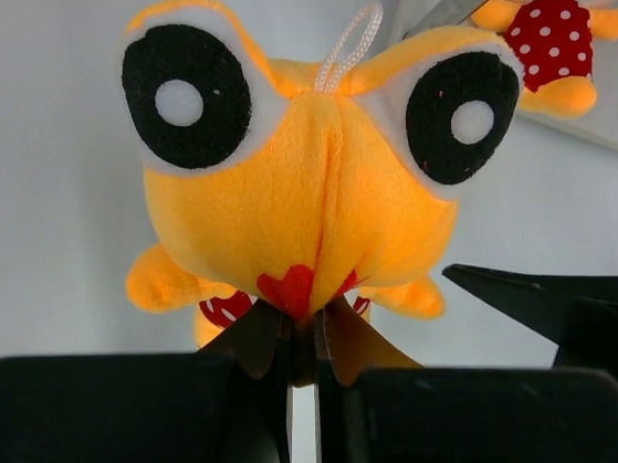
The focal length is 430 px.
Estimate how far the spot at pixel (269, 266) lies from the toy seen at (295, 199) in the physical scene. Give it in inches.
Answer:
About 0.7 inches, straight-line.
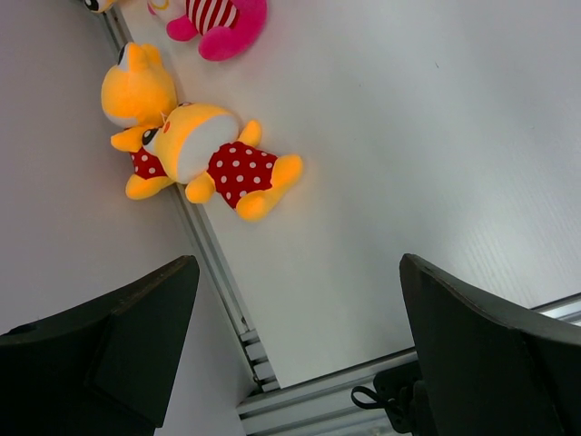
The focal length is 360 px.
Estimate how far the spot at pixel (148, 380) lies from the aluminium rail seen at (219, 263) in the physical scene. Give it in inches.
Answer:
About 16.8 inches, straight-line.
